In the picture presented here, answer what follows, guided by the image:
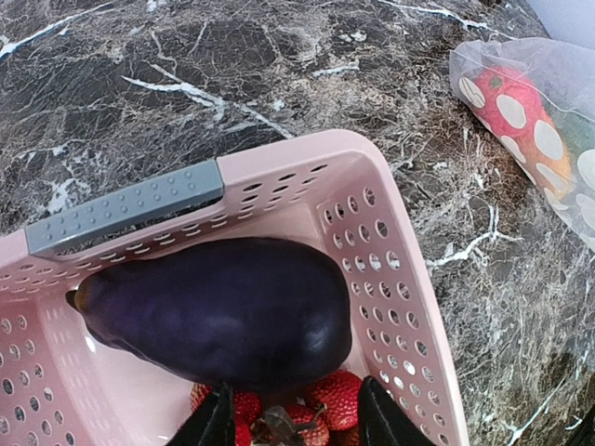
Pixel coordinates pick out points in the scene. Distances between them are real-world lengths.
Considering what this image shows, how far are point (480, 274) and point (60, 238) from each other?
0.911ft

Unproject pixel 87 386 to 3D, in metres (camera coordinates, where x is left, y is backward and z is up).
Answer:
(0.124, -0.152, -0.100)

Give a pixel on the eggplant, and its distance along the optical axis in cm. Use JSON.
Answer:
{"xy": [214, 311], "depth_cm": 12.0}

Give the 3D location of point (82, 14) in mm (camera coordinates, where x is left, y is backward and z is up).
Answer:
(173, -186, 175)

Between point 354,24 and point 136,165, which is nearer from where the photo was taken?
point 136,165

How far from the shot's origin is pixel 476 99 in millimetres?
219

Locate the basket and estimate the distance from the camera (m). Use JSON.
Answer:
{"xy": [409, 307], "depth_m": 0.131}

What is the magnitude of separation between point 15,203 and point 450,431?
0.954ft

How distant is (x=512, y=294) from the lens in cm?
23.7

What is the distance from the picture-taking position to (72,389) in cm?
14.8

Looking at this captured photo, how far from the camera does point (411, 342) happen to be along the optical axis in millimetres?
136

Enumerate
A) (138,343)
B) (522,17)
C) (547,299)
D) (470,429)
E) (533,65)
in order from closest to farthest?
1. (138,343)
2. (533,65)
3. (470,429)
4. (547,299)
5. (522,17)

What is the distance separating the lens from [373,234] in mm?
141

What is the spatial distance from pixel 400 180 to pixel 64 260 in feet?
0.707

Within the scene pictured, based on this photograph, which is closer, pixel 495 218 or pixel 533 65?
pixel 533 65

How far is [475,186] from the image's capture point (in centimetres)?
24.2

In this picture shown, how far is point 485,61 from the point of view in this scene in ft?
0.622

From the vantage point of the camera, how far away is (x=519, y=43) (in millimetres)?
169

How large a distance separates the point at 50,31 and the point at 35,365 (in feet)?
0.825
